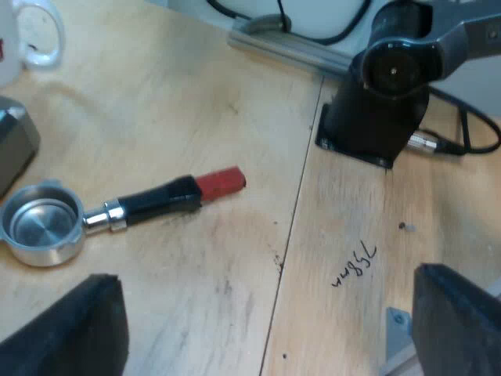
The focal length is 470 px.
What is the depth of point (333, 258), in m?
0.451
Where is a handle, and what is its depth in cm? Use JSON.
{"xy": [180, 195], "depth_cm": 41.9}
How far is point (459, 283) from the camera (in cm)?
10.3
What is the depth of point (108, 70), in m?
0.537
